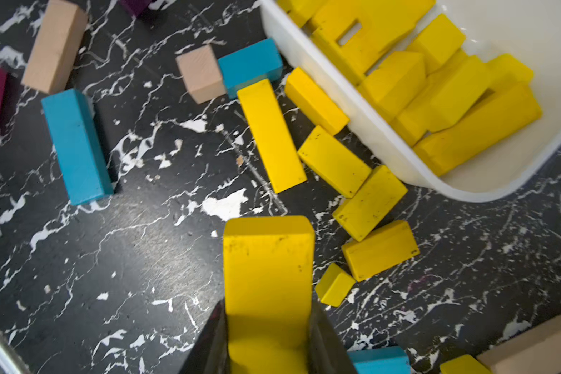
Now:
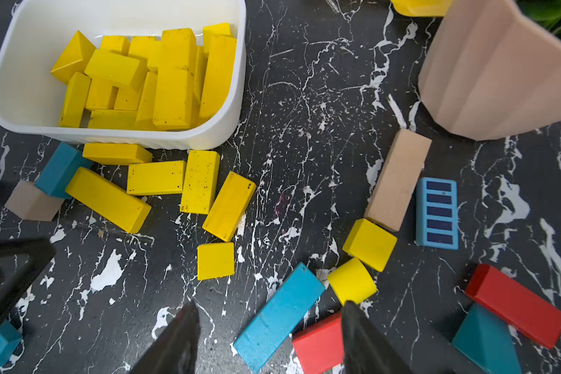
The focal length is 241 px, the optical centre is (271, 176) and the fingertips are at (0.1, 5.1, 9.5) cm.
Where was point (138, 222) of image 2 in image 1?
[288, 188]
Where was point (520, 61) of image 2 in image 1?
out of view
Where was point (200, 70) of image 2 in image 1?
[475, 101]
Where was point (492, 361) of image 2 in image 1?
out of view
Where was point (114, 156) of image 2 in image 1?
[318, 110]
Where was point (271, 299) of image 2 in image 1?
[358, 356]
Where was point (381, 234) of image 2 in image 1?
out of view
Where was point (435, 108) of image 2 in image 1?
out of view
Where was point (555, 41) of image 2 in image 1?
out of view
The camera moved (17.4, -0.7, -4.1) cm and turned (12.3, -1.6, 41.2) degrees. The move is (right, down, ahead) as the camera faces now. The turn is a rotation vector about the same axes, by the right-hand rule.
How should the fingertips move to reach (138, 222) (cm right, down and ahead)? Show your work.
In image 1: (288, 188)
Lens distortion: small
Corrected for the turn = (288, 188) rotated by (-12.3, 1.6, -41.2) degrees = (317, 220)
Parallax in x = 317 - 138 = 179 px
Pixels from centre = 317 - 271 = 46 px
Depth = (focal length * move right - pixels from centre * move ahead) / parallax = (241 * 17.4 - 46 * (-4.1)) / 179 = (4193.4 - (-188.6)) / 179 = 4382 / 179 = 24.5 cm
Right of the camera: about -13.5 cm
Down from the camera: about 4.3 cm
Offset = (right, down, depth) - fingertips = (-13.5, 4.3, 24.5) - (0.1, 5.1, 9.5) = (-13.6, -0.8, 15.0) cm
If I closed now, would that point be between the fingertips? no
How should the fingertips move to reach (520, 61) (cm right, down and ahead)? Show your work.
In image 1: out of view, so can't triangulate
Depth: about 14.2 cm
Right of the camera: about 14.8 cm
Down from the camera: about -6.4 cm
Offset = (right, down, depth) - fingertips = (14.8, -6.4, 14.2) - (0.1, 5.1, 9.5) = (14.7, -11.5, 4.7) cm
If I closed now, would that point be between the fingertips? no
